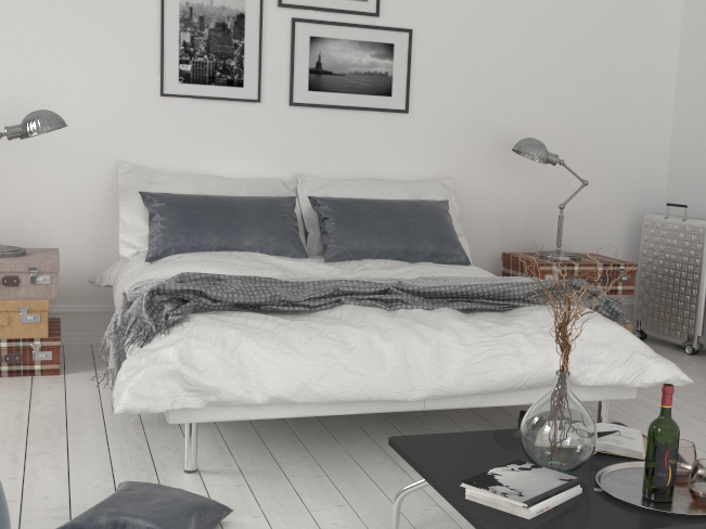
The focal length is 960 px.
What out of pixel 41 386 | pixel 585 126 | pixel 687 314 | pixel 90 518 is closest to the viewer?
pixel 90 518

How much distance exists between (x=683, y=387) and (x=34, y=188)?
141 inches

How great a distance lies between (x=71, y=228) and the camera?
17.5 feet

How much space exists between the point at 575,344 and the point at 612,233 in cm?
277

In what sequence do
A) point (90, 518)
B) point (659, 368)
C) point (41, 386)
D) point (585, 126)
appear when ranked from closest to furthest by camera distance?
point (90, 518) → point (659, 368) → point (41, 386) → point (585, 126)

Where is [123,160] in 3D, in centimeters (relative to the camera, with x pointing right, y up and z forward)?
(-122, 55, 528)

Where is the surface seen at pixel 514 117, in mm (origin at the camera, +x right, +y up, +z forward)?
(1009, 916, 5976)

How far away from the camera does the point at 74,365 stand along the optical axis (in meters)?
4.92

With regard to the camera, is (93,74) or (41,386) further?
(93,74)

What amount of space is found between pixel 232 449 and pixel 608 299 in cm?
171

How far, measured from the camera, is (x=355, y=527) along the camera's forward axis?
298 centimetres

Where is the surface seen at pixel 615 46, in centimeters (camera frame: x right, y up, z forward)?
(168, 140, 611)

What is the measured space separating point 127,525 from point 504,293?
1922mm

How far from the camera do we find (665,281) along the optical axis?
5861mm

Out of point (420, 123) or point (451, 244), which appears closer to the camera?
point (451, 244)

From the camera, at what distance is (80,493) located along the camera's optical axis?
320 centimetres

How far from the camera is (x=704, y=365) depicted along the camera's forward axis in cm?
542

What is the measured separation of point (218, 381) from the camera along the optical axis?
128 inches

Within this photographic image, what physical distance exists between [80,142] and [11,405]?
1666 mm

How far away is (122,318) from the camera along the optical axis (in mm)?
3841

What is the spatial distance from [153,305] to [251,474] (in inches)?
28.7

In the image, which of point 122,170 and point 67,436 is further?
point 122,170

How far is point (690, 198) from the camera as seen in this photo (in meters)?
6.11
